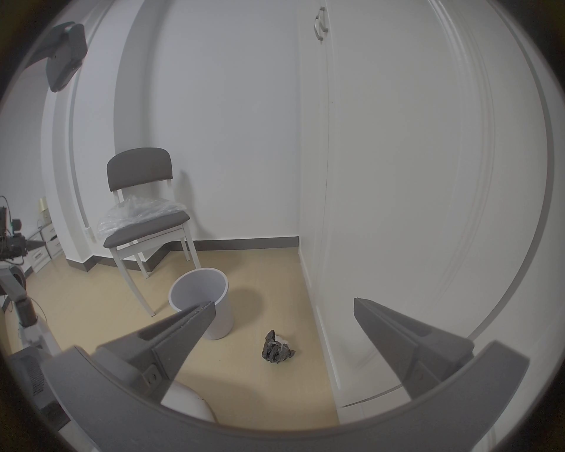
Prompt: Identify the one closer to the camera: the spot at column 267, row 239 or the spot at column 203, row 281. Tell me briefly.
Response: The spot at column 203, row 281 is closer.

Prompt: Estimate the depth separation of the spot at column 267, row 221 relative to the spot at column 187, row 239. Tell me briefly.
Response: Around 449 millimetres, I think.

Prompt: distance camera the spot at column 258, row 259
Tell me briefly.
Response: About 1038 millimetres from the camera.

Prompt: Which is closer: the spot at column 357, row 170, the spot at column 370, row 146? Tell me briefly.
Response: The spot at column 370, row 146 is nearer.

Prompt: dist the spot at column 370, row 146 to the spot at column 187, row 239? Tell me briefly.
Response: About 744 millimetres, straight-line.

